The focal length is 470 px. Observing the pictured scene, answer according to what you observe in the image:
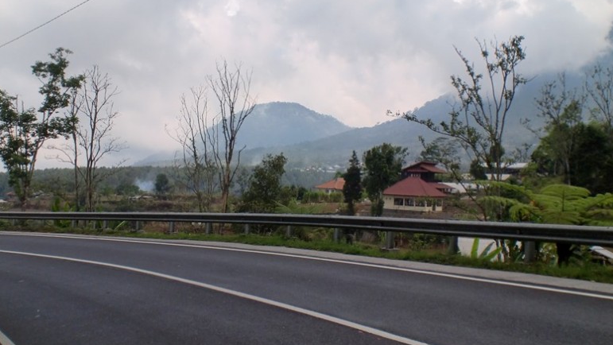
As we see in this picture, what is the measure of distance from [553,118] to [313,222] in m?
31.9

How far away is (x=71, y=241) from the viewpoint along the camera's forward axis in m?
14.5

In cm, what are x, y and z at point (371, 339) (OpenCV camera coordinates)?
(64, 164, 464)

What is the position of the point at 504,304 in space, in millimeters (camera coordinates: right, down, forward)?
(2420, 1609, 5797)

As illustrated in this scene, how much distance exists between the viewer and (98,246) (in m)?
12.7

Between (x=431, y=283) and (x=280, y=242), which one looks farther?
(x=280, y=242)

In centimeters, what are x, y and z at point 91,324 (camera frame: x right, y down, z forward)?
(-249, 177, 546)

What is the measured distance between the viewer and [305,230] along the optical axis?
13.8m

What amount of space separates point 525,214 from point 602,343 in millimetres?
6167

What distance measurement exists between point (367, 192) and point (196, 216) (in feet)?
131

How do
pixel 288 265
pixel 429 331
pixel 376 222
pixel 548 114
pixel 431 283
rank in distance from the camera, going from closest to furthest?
pixel 429 331, pixel 431 283, pixel 288 265, pixel 376 222, pixel 548 114

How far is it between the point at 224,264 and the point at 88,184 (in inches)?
672

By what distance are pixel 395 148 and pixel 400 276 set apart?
51.5 metres

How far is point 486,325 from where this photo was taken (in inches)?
197

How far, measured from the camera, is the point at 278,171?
21.1 m

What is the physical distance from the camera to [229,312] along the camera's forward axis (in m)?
5.75

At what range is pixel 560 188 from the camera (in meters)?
9.04

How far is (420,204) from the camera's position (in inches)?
1615

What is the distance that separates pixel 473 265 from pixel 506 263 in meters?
0.55

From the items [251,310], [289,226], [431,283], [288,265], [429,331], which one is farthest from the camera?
[289,226]

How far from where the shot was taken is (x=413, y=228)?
972 centimetres

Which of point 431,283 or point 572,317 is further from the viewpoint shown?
point 431,283

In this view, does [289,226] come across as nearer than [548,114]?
Yes
